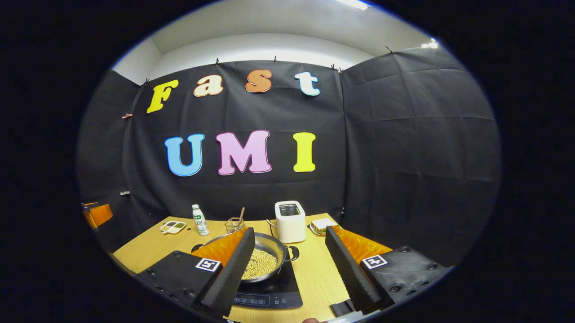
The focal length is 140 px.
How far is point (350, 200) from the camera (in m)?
1.053
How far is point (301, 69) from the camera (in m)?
0.970
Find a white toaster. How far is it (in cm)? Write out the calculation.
Pixel: (286, 222)
Edge pixels: (276, 223), (305, 220)
Span in pixels = sqrt((305 - 276)^2 + (223 - 220)^2) = 29 px
Real span: about 11.5 cm
Distance from the camera = focal length * real span / span in pixels = 140 * 11.5 / 29 = 55.5 cm
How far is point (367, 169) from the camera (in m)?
1.075
